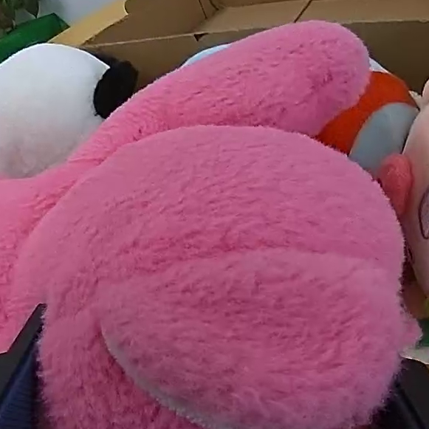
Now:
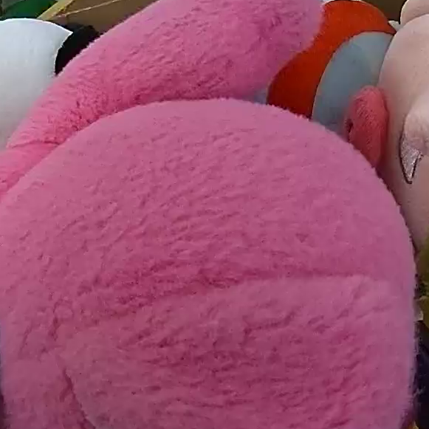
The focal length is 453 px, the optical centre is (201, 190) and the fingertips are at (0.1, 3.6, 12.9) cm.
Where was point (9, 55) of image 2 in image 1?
[49, 79]
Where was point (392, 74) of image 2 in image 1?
[419, 146]
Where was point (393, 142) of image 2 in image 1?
[415, 202]
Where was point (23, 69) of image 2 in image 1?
[63, 94]
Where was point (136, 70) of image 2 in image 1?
[198, 107]
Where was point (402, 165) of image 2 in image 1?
[420, 221]
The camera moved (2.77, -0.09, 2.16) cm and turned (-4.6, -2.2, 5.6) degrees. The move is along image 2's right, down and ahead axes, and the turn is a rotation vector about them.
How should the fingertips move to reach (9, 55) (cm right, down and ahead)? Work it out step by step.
Match in image 1: (49, 79)
Lens distortion: too large to triangulate
Estimated depth ≈ 29.0 cm
Right of the camera ≈ -13.6 cm
Down from the camera ≈ -9.6 cm
From the fingertips = (right, down, depth) - fingertips = (-13.6, -9.6, 29.0) - (0.1, 3.6, 12.9) = (-13.7, -13.2, 16.1) cm
Between the fingers? no
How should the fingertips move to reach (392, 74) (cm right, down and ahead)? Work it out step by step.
Match in image 1: (419, 146)
Lens distortion: too large to triangulate
Estimated depth ≈ 14.9 cm
Right of the camera ≈ 6.9 cm
Down from the camera ≈ -4.2 cm
From the fingertips = (right, down, depth) - fingertips = (6.9, -4.2, 14.9) - (0.1, 3.6, 12.9) = (6.8, -7.8, 2.0) cm
Between the fingers? no
